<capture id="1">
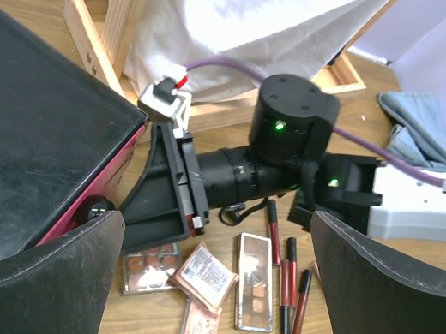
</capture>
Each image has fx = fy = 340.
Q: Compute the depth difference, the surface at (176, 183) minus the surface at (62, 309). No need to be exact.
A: ~185 mm
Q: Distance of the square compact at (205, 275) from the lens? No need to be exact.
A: ~407 mm
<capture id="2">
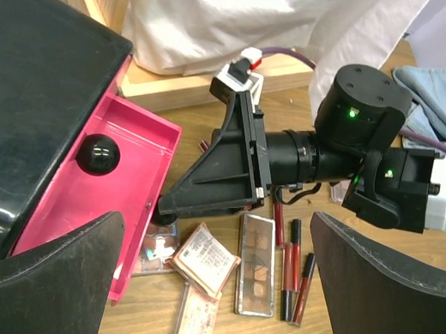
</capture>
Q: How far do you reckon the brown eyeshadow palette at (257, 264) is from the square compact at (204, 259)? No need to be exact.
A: ~82 mm
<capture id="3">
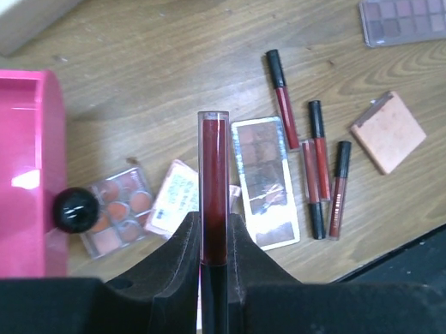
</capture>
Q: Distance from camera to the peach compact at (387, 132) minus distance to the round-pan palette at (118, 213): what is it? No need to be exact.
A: ~52 mm
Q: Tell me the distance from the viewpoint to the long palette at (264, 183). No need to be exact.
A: ~332 mm
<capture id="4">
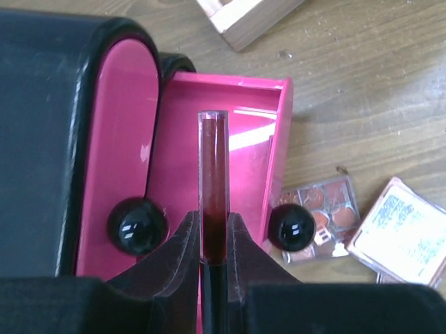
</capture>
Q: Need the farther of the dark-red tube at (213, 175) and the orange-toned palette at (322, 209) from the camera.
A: The orange-toned palette
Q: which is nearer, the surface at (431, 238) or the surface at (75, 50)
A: The surface at (75, 50)
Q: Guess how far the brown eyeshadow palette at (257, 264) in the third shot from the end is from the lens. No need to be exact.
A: ~432 mm
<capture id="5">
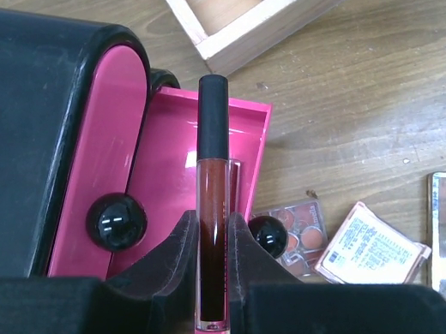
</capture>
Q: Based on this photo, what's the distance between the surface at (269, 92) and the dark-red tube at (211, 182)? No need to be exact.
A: ~206 mm
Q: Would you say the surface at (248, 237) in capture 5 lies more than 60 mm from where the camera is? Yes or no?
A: Yes
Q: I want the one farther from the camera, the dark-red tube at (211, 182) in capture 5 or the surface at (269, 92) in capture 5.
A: The surface at (269, 92) in capture 5
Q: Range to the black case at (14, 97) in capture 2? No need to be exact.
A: ~199 mm
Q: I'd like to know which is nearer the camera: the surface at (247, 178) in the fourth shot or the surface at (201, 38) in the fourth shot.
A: The surface at (247, 178) in the fourth shot
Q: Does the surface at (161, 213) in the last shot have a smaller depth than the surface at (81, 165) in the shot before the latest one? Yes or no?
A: No
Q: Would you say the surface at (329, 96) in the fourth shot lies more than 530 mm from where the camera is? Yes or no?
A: No
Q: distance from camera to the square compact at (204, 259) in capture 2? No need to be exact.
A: ~386 mm
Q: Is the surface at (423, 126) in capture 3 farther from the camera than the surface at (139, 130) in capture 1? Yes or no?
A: Yes
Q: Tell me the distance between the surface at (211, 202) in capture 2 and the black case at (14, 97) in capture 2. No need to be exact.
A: ~157 mm
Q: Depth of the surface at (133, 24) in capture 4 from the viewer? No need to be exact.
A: ~160 mm
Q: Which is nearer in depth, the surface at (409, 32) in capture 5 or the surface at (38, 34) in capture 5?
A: The surface at (38, 34) in capture 5
